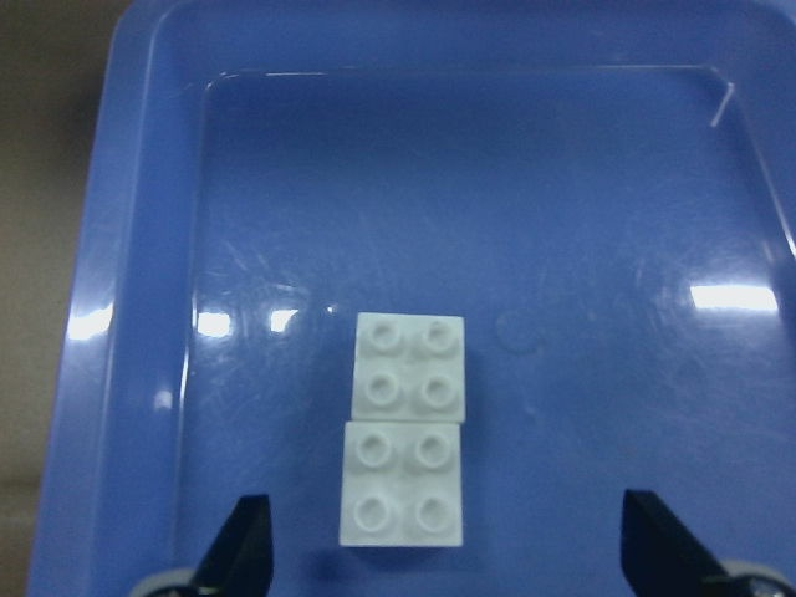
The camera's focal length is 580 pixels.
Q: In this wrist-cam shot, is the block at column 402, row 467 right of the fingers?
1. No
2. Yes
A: 1. No
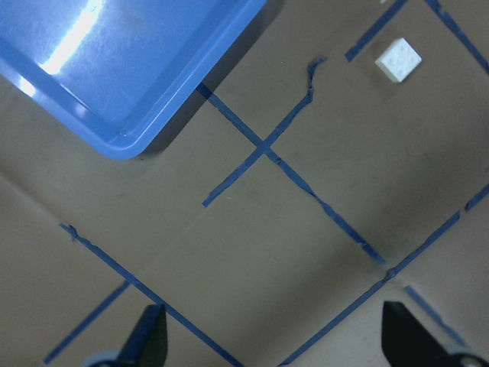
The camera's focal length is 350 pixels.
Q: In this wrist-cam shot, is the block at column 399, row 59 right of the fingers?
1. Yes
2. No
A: 1. Yes
